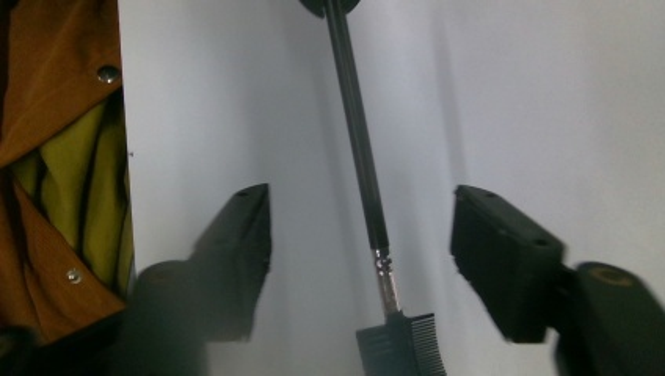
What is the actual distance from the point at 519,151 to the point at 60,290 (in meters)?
0.297

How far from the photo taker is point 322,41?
0.163m

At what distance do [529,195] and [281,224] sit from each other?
114 mm

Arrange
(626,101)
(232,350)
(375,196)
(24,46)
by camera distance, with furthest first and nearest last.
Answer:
(24,46), (232,350), (626,101), (375,196)

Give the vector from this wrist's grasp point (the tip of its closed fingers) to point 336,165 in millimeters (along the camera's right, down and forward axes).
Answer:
(-7, -17, 51)

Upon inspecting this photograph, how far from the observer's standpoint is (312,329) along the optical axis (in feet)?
0.542

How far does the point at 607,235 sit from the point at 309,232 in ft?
0.427

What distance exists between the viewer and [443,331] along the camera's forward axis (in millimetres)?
156

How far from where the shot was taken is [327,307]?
0.539 feet

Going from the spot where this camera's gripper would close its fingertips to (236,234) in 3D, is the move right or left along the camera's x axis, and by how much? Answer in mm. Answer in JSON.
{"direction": "left", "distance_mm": 30}

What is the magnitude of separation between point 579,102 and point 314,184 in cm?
12.2

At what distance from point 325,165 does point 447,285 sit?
0.079 meters

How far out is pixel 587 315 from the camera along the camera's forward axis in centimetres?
5.6

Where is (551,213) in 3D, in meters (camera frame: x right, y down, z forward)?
(0.096, 0.012, 0.148)

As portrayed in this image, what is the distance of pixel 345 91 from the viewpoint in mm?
102

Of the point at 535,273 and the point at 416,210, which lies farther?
the point at 416,210

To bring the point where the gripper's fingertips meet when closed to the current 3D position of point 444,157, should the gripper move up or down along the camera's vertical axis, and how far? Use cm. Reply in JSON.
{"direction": "up", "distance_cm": 2.0}

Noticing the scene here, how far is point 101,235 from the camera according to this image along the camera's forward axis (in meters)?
0.236

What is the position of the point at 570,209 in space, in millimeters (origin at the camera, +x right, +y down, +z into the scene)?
(103, 10, 147)

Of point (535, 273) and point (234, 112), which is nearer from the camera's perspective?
point (535, 273)

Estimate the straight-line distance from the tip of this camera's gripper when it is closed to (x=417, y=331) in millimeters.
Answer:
42

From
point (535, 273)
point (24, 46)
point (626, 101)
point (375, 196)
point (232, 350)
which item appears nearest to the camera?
point (535, 273)

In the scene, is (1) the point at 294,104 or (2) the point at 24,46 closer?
(1) the point at 294,104

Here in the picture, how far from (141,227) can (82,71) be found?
0.447 feet

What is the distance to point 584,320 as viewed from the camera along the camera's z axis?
2.21 inches

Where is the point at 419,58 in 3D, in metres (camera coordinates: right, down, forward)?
(0.040, -0.059, 0.157)

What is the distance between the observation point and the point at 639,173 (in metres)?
0.143
